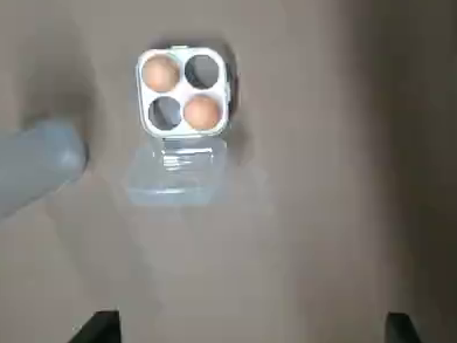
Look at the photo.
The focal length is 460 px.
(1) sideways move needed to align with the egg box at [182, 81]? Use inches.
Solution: Left by 4.3 in.
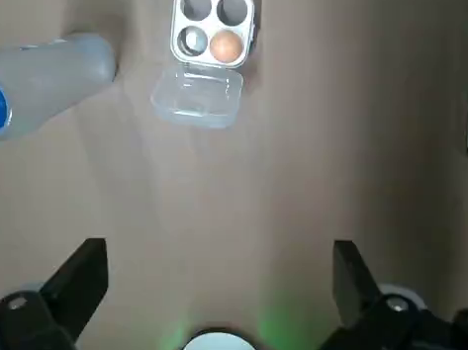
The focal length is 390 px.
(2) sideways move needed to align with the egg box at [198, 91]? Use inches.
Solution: Left by 2.1 in.
